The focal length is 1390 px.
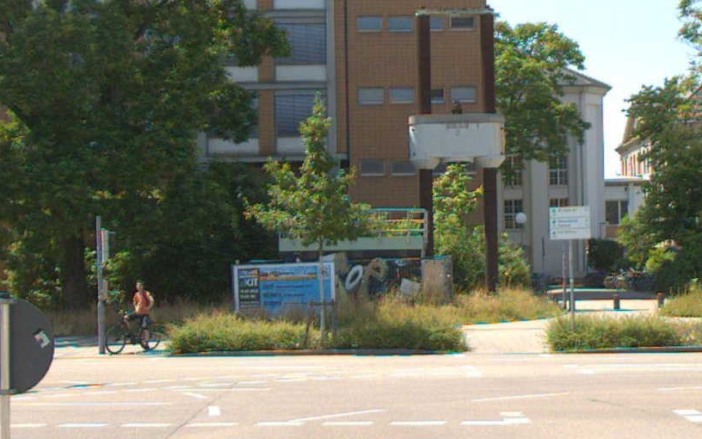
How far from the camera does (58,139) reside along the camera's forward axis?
4747 cm

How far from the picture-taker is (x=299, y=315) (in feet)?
142

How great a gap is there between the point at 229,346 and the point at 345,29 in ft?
133

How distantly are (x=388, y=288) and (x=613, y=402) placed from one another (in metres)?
30.2

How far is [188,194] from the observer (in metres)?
47.9

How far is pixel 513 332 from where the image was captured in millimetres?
38445

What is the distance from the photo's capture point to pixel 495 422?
13.4m

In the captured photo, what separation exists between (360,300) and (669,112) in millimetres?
32644

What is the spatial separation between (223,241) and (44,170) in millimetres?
9371

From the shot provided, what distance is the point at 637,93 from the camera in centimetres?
7164

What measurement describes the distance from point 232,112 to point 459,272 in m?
10.9

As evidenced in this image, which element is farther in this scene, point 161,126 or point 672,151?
point 672,151

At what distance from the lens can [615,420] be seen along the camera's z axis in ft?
43.3

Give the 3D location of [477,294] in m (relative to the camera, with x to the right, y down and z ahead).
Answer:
(4.35, 2.47, 47.64)

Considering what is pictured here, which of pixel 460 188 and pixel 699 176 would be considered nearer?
pixel 460 188

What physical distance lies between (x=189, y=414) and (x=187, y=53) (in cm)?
3515

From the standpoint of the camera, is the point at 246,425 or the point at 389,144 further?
the point at 389,144

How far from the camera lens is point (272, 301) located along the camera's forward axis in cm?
4522

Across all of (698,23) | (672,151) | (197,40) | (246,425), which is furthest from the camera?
(672,151)

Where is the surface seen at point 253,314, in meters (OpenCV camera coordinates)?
(-3.02, 2.82, 43.48)

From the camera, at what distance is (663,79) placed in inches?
2868

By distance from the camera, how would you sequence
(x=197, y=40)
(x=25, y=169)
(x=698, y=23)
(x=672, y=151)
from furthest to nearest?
(x=672, y=151), (x=698, y=23), (x=197, y=40), (x=25, y=169)

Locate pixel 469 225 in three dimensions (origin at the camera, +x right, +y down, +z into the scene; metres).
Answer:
(5.27, 0.24, 61.78)
